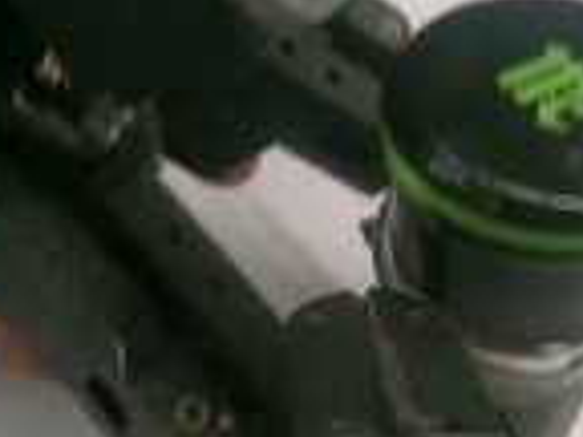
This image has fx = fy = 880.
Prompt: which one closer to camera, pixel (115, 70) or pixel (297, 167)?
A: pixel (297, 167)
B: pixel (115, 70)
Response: B

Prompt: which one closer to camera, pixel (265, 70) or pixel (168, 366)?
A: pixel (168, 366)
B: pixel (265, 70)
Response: A

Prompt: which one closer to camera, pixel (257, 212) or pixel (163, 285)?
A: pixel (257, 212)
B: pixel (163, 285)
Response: B

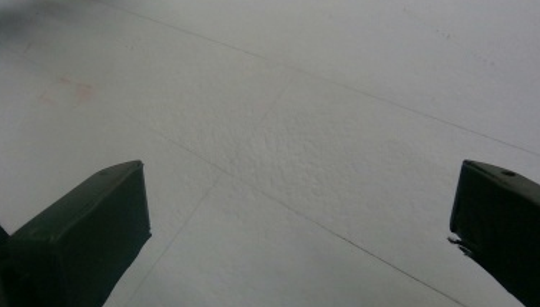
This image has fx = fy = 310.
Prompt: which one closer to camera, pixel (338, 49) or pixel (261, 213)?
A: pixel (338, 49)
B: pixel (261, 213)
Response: B

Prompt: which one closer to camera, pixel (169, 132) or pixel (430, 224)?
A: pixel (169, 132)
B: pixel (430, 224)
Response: B

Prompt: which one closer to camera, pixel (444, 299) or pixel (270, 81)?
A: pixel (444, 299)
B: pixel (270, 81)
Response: A

